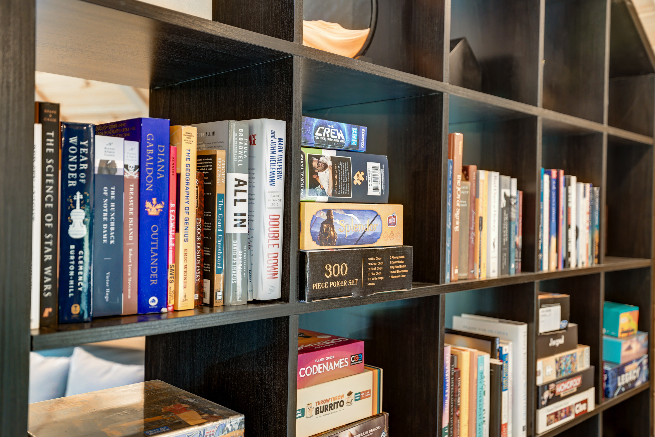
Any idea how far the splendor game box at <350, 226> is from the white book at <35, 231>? ~483 millimeters
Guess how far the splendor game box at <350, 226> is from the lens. ~1164 millimeters
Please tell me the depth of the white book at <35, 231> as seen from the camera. ~853 millimeters
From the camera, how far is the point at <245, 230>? ~1046 millimeters
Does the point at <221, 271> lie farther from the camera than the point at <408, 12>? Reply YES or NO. NO
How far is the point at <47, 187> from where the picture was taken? ~859 millimeters
